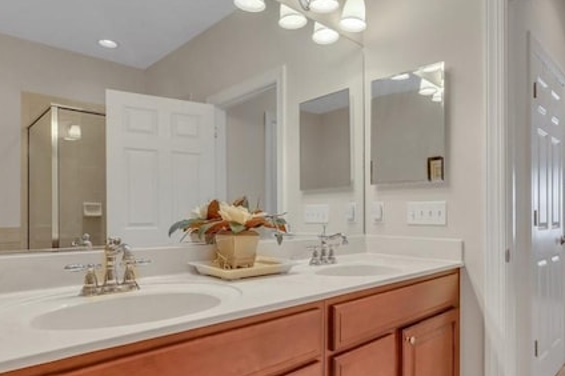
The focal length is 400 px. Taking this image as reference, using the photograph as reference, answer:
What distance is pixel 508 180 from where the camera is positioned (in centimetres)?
163

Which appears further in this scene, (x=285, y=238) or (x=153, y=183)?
(x=285, y=238)

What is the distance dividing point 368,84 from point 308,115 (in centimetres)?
38

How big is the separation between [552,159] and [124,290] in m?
2.56

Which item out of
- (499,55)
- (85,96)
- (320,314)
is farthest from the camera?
(499,55)

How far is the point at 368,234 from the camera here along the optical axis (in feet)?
7.00

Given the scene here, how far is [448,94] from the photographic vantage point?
1.82 meters

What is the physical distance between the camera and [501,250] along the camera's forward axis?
1601 millimetres

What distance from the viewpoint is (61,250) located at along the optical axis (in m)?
1.25

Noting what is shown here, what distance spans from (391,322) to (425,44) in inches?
52.3

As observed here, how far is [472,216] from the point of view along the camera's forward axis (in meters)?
1.70

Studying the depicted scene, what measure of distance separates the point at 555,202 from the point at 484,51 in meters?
1.34

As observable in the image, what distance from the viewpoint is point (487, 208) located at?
164 cm

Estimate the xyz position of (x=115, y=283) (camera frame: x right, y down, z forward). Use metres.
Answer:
(-0.49, 0.28, 1.19)

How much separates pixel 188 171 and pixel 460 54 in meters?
1.29

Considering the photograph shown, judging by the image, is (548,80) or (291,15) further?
(548,80)

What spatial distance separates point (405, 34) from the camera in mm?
2032

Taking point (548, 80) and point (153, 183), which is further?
point (548, 80)

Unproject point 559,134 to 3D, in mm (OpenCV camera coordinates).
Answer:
(1845, -356, 2605)

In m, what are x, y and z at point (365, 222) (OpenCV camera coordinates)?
(0.46, 0.19, 2.17)

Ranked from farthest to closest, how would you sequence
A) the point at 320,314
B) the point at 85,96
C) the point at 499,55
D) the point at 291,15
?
the point at 291,15
the point at 499,55
the point at 85,96
the point at 320,314

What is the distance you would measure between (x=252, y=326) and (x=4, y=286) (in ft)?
2.31

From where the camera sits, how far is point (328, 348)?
1.13 m
